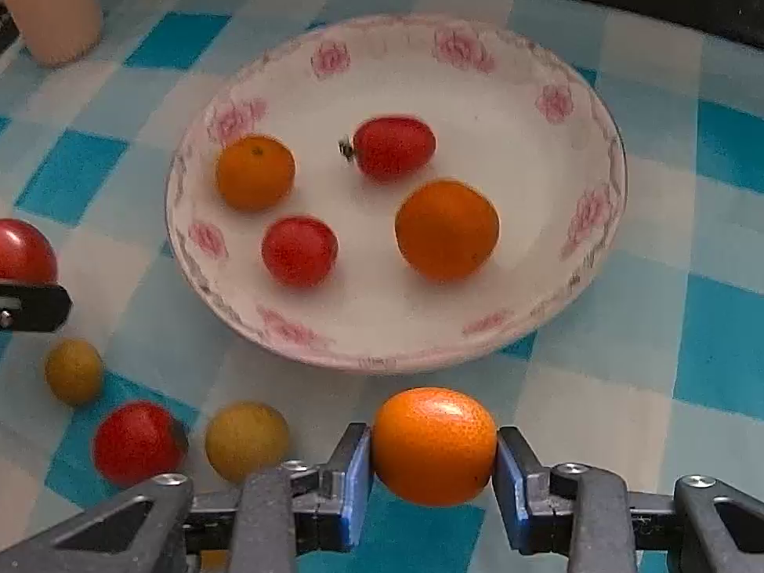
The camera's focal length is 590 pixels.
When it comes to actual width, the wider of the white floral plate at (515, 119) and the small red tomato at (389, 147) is the white floral plate.
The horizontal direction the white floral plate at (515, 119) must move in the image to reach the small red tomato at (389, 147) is left.
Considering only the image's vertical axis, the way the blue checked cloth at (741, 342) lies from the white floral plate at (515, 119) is down.
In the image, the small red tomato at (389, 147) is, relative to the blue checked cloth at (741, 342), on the left.
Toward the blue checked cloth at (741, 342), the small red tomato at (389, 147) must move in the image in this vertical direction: down.
